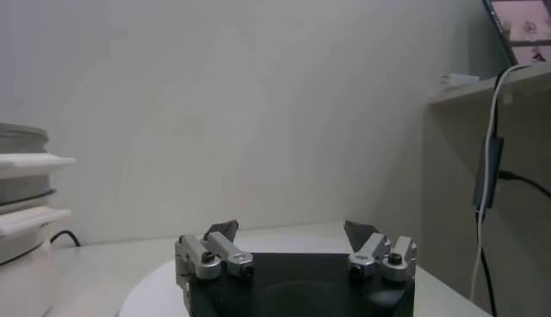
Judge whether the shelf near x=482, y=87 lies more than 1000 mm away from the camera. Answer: no
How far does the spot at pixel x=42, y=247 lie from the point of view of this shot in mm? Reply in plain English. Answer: Relative to the camera, the spot at pixel x=42, y=247 sits at a depth of 339 mm.
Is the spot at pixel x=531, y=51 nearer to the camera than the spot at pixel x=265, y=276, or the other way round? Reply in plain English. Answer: In the depth comparison of the spot at pixel x=265, y=276 and the spot at pixel x=531, y=51, the closer one is the spot at pixel x=265, y=276.
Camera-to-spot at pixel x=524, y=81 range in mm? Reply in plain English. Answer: In this image, the depth of the spot at pixel x=524, y=81 is roughly 496 mm.
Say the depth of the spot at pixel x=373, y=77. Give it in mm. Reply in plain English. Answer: The picture puts the spot at pixel x=373, y=77 at a depth of 705 mm.
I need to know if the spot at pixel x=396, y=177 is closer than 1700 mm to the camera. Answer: yes
